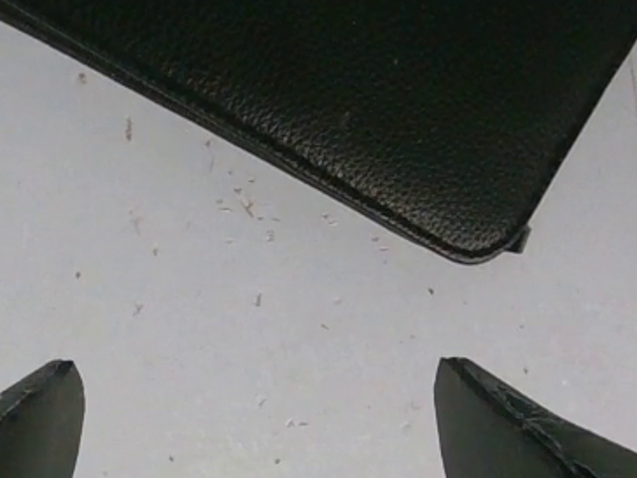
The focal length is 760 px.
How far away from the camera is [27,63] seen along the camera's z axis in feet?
0.61

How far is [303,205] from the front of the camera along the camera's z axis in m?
0.22

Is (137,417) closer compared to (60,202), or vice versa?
(60,202)

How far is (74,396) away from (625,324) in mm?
206

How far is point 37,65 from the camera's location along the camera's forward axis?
0.19m

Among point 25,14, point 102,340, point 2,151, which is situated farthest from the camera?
point 102,340

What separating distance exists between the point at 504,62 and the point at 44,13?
0.11m

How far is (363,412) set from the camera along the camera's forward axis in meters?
0.25

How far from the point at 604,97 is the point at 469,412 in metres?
0.15

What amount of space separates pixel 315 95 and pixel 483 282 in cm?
9.6

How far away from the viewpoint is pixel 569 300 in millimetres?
263

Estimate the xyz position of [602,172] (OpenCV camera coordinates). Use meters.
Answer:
(0.092, -0.021, 0.253)

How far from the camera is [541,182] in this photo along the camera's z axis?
0.21 meters

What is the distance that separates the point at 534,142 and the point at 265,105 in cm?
7.5

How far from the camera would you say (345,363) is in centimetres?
24.1

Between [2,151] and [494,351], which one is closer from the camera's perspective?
[2,151]

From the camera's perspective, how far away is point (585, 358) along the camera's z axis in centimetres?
27.3

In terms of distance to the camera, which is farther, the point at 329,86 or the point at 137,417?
the point at 137,417

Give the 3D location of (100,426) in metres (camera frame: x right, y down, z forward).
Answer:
(-0.065, 0.056, 0.218)

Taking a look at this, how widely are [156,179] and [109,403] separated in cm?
6.9

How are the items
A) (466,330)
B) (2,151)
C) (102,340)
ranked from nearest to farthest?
(2,151) < (102,340) < (466,330)

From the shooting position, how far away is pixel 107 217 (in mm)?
203

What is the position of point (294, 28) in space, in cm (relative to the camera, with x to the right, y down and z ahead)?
(-0.6, -5.0, 18.5)
